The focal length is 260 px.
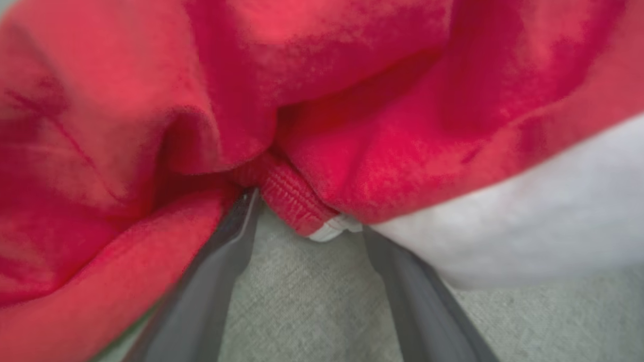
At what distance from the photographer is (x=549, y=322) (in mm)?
109

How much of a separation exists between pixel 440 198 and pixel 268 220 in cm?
7.0

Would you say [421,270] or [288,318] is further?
[288,318]

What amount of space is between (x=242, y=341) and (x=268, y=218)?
0.148 ft

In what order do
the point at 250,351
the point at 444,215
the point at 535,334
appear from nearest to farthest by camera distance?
the point at 444,215, the point at 250,351, the point at 535,334

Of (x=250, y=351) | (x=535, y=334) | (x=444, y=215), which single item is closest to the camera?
(x=444, y=215)

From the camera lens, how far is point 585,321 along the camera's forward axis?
0.112 meters

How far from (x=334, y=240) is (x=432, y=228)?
5.2 centimetres

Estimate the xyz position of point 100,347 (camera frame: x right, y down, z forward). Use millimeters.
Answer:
(-65, 49, 72)

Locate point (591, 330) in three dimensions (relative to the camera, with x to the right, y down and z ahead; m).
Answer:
(0.119, 0.066, 0.110)

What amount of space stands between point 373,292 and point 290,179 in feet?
0.179

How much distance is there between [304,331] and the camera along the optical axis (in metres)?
0.090

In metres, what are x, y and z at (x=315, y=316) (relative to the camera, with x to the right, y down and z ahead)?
(-0.002, 0.048, 0.093)

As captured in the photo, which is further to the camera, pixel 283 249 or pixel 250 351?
pixel 283 249

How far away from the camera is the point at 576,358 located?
0.335 feet

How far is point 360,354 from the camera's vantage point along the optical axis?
8.9 centimetres

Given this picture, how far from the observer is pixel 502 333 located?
10.2 cm

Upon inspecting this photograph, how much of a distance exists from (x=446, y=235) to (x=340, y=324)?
5.3 centimetres

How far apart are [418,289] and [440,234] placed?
1.5 cm

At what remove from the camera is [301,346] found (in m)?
0.087

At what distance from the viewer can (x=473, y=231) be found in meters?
0.062

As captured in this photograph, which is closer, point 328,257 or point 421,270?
point 421,270

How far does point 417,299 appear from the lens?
6.2 centimetres
